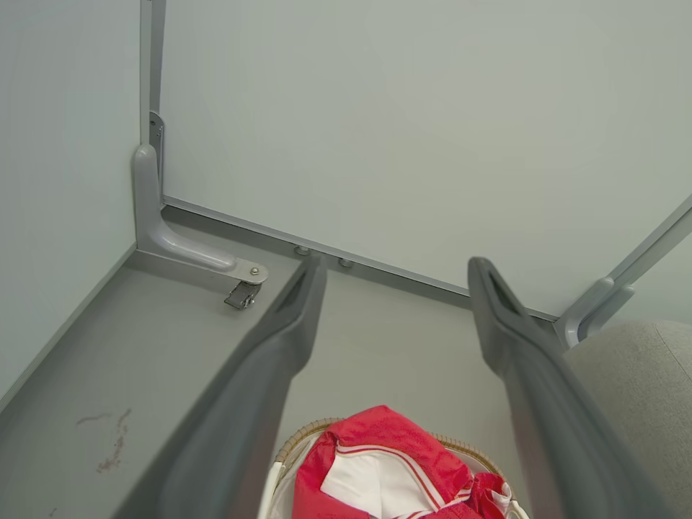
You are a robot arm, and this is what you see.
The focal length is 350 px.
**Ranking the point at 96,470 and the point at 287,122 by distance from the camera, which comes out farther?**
the point at 287,122

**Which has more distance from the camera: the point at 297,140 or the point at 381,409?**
the point at 297,140

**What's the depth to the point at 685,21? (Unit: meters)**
0.411m

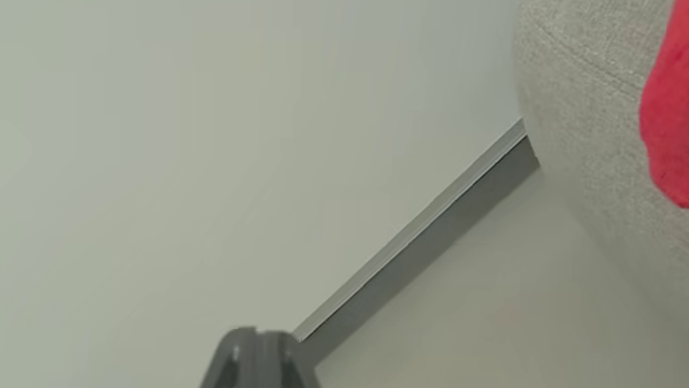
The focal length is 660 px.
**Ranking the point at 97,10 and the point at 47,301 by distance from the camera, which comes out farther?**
the point at 47,301

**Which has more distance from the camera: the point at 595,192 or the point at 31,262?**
the point at 31,262

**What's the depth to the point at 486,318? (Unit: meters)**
0.683m

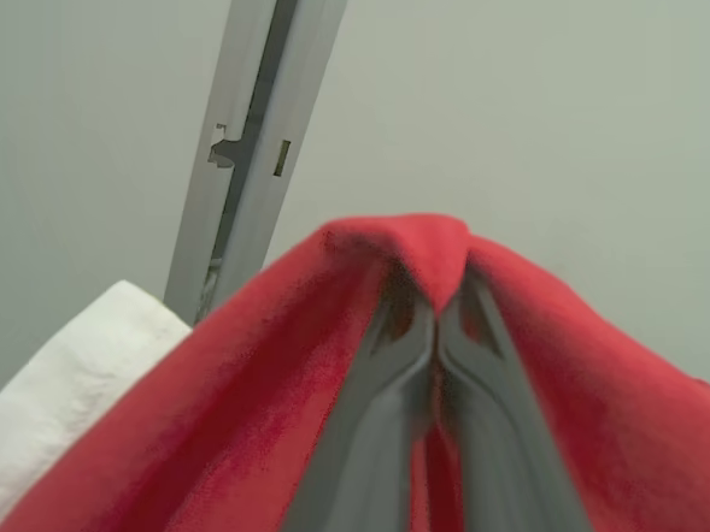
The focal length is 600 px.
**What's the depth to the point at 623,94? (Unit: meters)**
0.608m

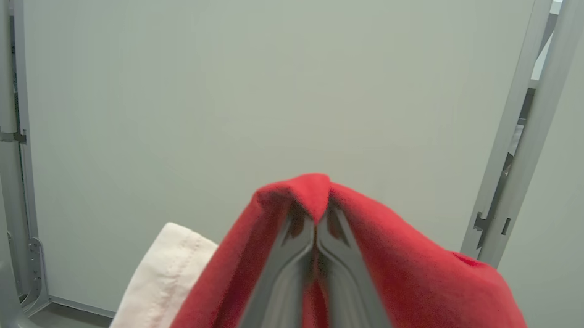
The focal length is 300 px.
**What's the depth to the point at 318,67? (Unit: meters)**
0.552m

